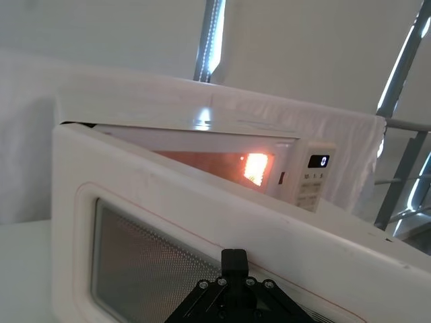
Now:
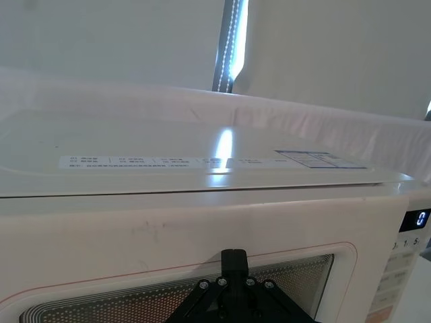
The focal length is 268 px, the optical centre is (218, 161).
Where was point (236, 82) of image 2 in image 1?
[213, 74]
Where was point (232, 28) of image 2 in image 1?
[211, 31]
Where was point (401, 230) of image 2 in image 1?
[309, 166]
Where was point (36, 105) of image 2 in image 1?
[67, 85]
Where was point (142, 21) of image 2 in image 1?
[137, 22]
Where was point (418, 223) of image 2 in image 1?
[322, 164]
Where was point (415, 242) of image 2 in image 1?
[321, 176]
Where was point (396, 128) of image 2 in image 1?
[342, 117]
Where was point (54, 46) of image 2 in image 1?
[66, 40]
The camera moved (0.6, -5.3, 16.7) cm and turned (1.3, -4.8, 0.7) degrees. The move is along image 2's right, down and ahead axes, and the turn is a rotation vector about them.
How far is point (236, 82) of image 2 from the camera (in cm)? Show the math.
Match in image 1: (213, 74)
Lens distortion: small
Without the rotation = (213, 74) rotated by (-1.3, 4.8, -0.7) degrees = (234, 80)
Shift in x = 234 - 236 = -2 px, too small to triangulate
Depth ~ 76.5 cm
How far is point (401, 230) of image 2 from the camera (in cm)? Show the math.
Match in image 1: (309, 166)
Lens distortion: small
Without the rotation = (309, 166) rotated by (-1.3, 4.8, -0.7) degrees = (335, 171)
Shift in x = 335 - 401 = -66 px
Pixels from centre = 335 - 218 = 117 px
Depth = (focal length * move right - pixels from centre * move ahead) / shift = (268 * 0.6 - 117 * 16.7) / (-66) = (160.8 - 1953.9) / (-66) = -1793.1 / (-66) = 27.2 cm
